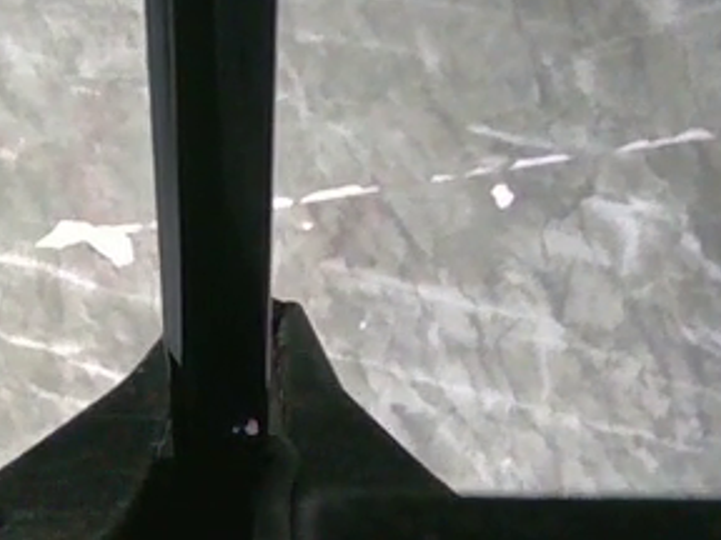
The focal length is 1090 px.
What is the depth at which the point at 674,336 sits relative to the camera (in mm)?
338

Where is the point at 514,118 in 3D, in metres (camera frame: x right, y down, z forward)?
(0.045, -0.045, 0.324)

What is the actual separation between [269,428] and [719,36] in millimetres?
249

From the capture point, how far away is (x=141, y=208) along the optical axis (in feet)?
1.145

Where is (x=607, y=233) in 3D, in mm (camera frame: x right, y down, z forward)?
(73, -11, 331)

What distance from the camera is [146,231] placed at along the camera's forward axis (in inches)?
13.82

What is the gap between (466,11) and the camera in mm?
316

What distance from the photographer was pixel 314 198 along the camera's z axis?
34.0 cm

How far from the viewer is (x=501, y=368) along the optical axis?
0.349 meters

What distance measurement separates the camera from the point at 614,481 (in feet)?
1.161

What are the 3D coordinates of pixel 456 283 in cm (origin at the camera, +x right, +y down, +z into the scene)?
(2.9, 0.4, 34.2)

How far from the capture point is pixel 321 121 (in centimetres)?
33.2

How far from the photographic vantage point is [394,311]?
347 millimetres

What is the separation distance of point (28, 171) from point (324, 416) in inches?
10.84

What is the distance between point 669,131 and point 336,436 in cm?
24.7

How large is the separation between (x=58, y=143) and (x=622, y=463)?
0.677ft
